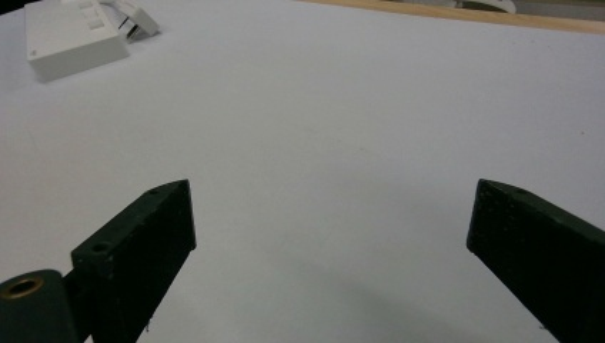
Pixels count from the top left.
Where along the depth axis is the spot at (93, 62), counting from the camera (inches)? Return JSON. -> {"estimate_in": 12.6}
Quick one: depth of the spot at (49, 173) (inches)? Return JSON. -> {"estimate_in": 8.3}
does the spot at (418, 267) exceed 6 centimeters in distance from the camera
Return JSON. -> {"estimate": true}
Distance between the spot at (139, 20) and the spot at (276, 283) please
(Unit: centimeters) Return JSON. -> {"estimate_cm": 34.8}
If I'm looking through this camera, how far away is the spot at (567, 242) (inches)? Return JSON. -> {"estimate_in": 2.6}
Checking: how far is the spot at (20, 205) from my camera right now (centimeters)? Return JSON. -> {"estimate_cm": 19.3}
